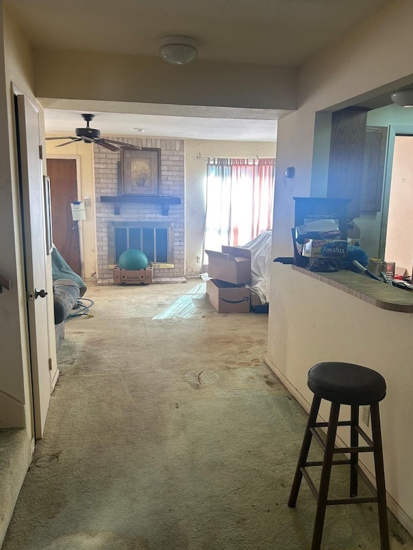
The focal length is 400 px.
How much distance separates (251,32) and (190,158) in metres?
4.76

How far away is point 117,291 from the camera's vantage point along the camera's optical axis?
6.11 metres

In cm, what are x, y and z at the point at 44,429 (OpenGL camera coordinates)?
(-98, -93, -244)

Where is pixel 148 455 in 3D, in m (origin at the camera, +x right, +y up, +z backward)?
(-0.32, -1.00, -2.24)

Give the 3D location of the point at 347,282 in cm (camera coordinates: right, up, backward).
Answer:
(71, -4, -202)

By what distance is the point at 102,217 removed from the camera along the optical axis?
6668 millimetres

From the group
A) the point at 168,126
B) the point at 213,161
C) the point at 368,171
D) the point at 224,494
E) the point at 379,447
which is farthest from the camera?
the point at 213,161

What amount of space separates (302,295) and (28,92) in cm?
213

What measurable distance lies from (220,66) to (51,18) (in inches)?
42.7

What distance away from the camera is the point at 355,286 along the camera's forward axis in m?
1.93

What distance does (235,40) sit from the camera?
7.41 ft

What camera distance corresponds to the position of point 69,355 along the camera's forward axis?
11.9 feet

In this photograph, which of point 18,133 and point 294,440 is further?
point 294,440

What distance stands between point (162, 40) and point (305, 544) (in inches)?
103

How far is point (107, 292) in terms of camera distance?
19.9ft

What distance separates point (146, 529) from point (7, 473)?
0.68 meters

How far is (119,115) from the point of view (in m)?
4.74

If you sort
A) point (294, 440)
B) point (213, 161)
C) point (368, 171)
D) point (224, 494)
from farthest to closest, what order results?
point (213, 161), point (368, 171), point (294, 440), point (224, 494)

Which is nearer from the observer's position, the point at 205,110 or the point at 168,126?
the point at 205,110

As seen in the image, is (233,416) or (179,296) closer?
(233,416)

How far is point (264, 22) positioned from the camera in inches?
79.3

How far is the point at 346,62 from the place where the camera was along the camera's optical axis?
7.22ft

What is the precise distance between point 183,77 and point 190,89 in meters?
0.09
